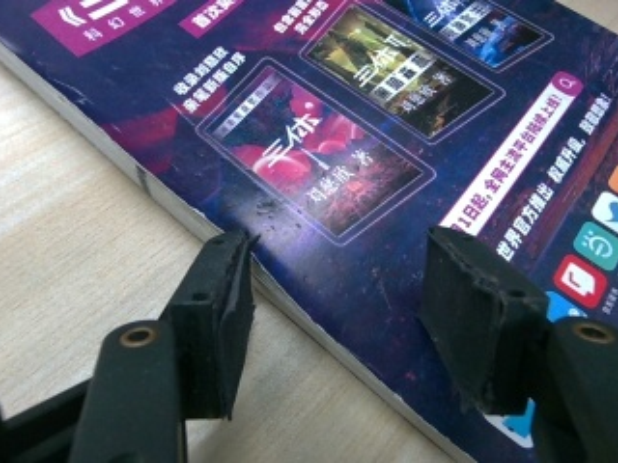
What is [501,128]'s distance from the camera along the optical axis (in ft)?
0.436

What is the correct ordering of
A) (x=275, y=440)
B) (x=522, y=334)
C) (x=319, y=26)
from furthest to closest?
(x=319, y=26)
(x=275, y=440)
(x=522, y=334)

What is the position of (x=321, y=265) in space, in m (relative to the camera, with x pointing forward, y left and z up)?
(0.099, -0.003, -0.008)

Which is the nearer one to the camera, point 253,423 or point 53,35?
point 253,423

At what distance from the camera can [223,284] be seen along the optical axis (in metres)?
0.073

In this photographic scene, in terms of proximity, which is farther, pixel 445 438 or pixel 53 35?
pixel 53 35

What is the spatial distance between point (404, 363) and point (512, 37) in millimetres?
139

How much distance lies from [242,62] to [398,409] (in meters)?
0.110

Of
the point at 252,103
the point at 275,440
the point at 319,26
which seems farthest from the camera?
the point at 319,26

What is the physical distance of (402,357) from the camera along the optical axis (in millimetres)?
91

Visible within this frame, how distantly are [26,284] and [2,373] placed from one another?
0.022m

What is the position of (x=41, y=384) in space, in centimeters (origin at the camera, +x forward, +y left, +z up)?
(9.7, 6.3, -3.6)

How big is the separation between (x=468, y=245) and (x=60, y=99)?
0.119 meters

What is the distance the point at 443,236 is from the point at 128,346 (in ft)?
0.210

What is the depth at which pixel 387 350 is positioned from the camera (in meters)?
0.092

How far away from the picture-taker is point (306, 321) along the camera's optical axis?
0.340ft

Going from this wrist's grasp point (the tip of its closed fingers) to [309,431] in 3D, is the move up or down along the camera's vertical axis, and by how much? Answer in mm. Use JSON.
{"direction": "down", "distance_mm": 40}

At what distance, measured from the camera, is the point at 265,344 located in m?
0.108

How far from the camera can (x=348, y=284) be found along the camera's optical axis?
0.320 feet

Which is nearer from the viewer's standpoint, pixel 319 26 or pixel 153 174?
pixel 153 174

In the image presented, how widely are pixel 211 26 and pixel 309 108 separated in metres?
0.048

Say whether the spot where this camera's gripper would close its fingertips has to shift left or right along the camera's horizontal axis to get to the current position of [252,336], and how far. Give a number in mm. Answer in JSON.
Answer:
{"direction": "left", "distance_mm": 24}

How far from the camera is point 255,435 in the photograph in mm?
98

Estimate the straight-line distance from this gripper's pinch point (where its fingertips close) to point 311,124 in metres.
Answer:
0.040

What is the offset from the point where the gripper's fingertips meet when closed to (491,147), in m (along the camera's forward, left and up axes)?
(0.014, -0.046, 0.033)

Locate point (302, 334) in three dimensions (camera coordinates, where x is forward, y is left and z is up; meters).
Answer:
(0.110, 0.002, -0.027)

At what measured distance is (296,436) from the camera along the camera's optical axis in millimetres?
99
